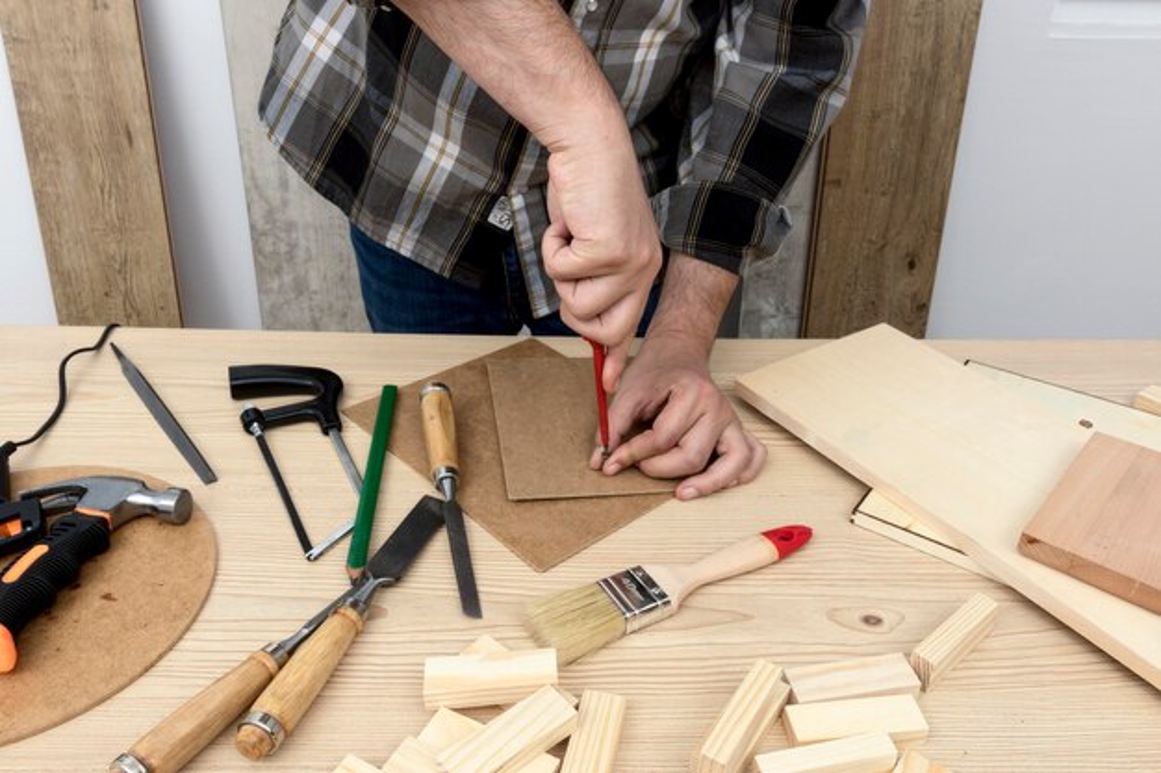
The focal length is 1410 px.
closest to lens, the hardboard square near column 486, row 477 or the wooden dowel block near column 855, row 720:
the wooden dowel block
depth to the black cable:
109.9 centimeters
measured distance the wooden-handled chisel near column 449, row 486 to the wooden dowel block near column 855, row 720:
32.6 centimeters
camera depth of the carpentry tool near column 648, row 594:
88.6 centimeters
the blue jeans depth value:
138.2 centimeters
the wooden-handled chisel near column 449, row 486 z distance from camera:
98.2 centimeters
distance camera to the point at column 1039, row 640:
88.2 centimeters
